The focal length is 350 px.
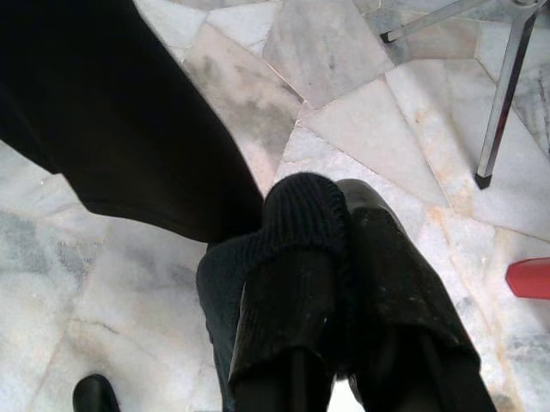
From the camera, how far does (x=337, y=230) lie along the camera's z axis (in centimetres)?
6.3

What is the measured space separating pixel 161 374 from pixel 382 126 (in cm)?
68.7

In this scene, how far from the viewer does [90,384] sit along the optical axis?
2.046 feet

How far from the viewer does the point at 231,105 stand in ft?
2.649

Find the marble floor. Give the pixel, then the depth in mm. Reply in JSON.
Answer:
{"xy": [361, 103], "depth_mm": 810}

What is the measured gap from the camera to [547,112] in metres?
0.807

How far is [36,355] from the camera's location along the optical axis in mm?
649

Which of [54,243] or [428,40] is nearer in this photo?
[54,243]

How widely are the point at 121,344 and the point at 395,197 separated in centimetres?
62.2

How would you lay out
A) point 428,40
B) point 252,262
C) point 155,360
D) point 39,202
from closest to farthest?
point 252,262 < point 155,360 < point 39,202 < point 428,40

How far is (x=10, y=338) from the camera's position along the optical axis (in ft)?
2.160

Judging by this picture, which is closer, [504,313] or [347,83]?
[504,313]

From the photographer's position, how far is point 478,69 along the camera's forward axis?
83.9 centimetres

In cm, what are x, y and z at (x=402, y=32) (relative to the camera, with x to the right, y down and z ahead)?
(30.6, -40.6, 83.2)

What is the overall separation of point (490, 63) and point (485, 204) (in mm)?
369

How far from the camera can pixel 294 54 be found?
2.791 ft

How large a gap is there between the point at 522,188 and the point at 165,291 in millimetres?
785

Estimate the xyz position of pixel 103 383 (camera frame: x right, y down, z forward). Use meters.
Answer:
(-0.314, 0.333, 0.629)
